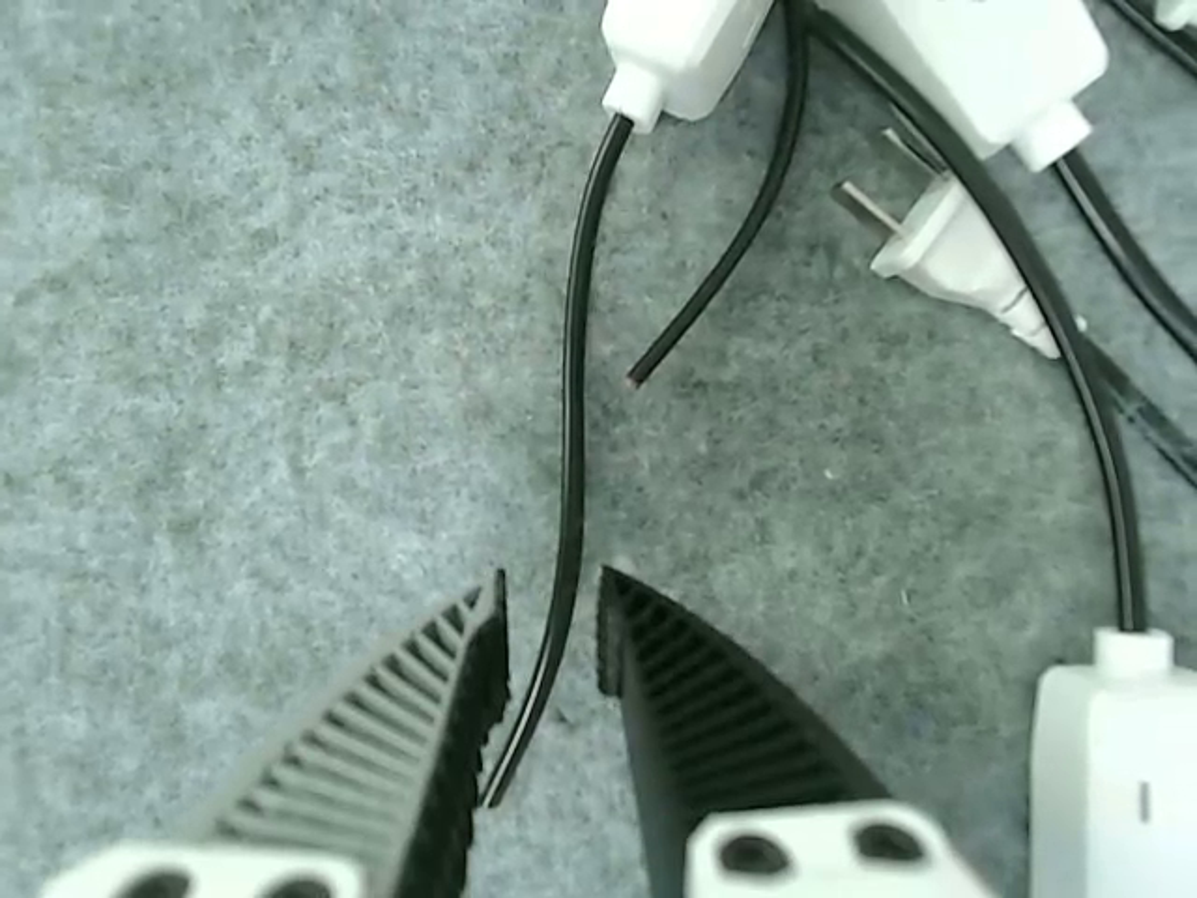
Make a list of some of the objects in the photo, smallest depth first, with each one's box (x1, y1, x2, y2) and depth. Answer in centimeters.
white power plug: [685, 801, 993, 898]; 7.5 cm
white power plug: [602, 0, 772, 133]; 13.1 cm
white power plug: [1031, 629, 1197, 898]; 13.2 cm
white power plug: [819, 0, 1109, 170]; 13.4 cm
white power plug: [836, 129, 1060, 359]; 14.3 cm
black cable: [810, 9, 1148, 632]; 14.6 cm
black cable: [483, 116, 632, 808]; 14.7 cm
black cable: [1107, 0, 1197, 79]; 14.8 cm
black cable: [1055, 150, 1197, 361]; 14.8 cm
black cable: [627, 0, 810, 387]; 14.9 cm
black cable: [1089, 340, 1197, 488]; 15.0 cm

